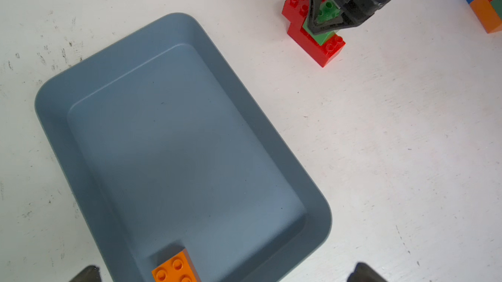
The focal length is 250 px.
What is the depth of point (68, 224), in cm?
25.5
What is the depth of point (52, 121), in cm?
25.9
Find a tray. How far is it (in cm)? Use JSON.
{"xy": [183, 171], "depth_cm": 27.1}
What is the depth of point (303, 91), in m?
0.30
